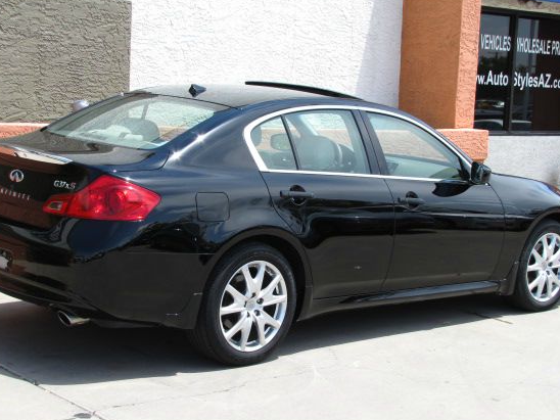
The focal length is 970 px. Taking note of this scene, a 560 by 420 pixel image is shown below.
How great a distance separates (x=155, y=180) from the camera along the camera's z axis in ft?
16.6

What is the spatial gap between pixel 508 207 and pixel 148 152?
113 inches

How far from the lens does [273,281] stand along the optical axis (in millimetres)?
5483

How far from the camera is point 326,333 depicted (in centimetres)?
642

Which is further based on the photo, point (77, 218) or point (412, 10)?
point (412, 10)

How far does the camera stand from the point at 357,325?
6.69m

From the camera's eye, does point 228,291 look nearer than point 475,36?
Yes

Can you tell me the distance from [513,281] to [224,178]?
9.07 feet

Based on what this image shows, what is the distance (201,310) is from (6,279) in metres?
1.06

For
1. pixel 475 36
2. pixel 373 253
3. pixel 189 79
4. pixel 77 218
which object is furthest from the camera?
pixel 475 36

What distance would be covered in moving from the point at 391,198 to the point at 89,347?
2.08 m

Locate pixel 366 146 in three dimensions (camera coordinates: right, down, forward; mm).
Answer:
(552, -405, 6196)

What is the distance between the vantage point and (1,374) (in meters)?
5.07

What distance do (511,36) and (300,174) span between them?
28.4 ft

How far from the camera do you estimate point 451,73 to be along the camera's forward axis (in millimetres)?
11693

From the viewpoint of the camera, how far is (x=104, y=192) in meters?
4.90

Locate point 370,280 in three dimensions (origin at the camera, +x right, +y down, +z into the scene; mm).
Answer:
(563, 439, 6028)

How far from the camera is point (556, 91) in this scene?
14282mm

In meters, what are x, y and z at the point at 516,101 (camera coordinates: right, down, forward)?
(3.35, -1.53, 13.76)

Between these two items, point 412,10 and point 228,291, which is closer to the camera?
point 228,291

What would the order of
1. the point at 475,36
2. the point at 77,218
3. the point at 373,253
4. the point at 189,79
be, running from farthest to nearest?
the point at 475,36 → the point at 189,79 → the point at 373,253 → the point at 77,218

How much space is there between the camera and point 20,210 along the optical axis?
203 inches

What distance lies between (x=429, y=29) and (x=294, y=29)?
6.46 ft
